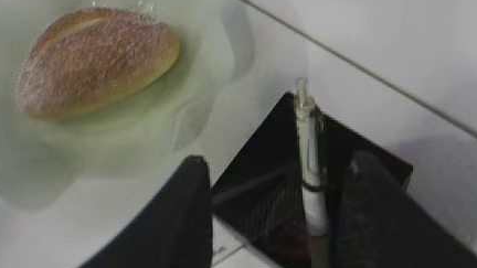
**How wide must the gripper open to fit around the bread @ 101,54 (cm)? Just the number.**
6.7

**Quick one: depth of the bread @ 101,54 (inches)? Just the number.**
13.8

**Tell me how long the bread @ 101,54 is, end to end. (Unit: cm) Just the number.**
10.9

